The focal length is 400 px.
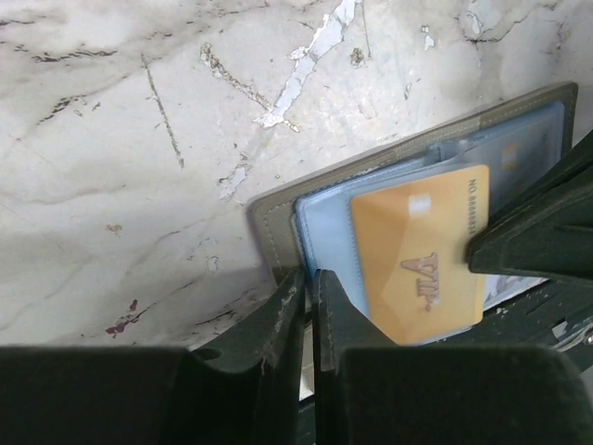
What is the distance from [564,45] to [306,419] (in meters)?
0.213

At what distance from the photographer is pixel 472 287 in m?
0.171

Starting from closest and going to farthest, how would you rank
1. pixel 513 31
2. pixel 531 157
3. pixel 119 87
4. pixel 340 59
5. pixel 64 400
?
pixel 64 400 → pixel 119 87 → pixel 340 59 → pixel 513 31 → pixel 531 157

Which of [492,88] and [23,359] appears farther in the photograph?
[492,88]

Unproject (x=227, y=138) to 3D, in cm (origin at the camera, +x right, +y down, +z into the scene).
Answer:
(-2.1, -2.6, 12.7)

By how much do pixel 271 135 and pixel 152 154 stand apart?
0.119 feet

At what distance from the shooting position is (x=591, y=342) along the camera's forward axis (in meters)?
0.303

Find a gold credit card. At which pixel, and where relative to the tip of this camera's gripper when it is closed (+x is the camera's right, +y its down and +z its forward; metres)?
(417, 260), offset (0.044, -0.005, 0.013)

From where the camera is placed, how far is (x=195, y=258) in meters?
0.138

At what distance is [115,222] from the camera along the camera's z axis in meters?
0.123

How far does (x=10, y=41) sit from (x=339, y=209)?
0.340 feet

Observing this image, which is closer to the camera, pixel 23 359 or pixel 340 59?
pixel 23 359

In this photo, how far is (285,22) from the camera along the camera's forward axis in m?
0.120

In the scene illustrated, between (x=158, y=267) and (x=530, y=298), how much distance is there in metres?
0.226

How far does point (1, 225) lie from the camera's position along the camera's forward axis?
0.112 m

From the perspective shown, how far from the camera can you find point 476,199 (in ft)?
0.498

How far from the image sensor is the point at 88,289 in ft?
0.418

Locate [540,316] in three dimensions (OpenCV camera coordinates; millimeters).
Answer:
(168, 65, 259)
